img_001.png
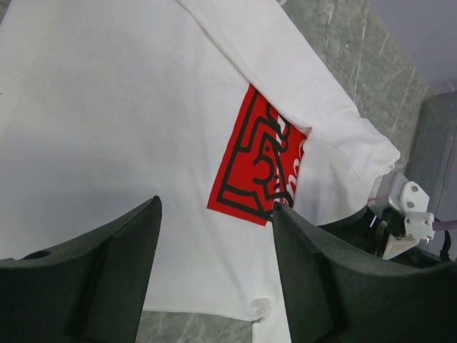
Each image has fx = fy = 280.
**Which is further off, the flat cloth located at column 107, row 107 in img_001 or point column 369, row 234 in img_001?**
Point column 369, row 234 in img_001

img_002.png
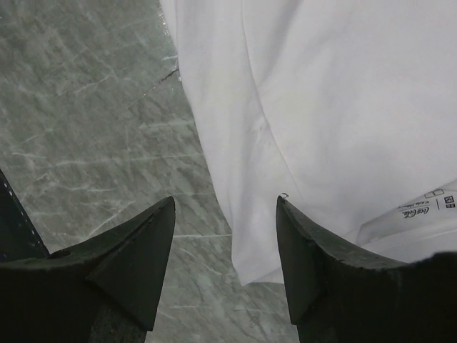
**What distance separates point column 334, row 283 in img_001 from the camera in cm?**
Approximately 6.4 cm

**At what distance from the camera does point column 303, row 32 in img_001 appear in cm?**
Approximately 38.1 cm

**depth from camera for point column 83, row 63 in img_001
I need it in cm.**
Approximately 22.4 cm

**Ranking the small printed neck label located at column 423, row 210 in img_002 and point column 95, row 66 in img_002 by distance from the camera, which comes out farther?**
Point column 95, row 66 in img_002

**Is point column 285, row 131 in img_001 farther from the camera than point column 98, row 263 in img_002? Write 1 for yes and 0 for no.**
1

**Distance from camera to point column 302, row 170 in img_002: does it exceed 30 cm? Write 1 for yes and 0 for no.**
0

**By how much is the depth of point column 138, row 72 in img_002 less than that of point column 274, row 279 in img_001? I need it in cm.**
15.6 cm

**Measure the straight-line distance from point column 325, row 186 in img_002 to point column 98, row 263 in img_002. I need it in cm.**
Approximately 17.2 cm

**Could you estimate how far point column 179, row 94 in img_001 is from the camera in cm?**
Approximately 27.9 cm

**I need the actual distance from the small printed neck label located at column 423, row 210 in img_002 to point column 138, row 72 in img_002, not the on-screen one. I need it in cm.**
Approximately 25.0 cm

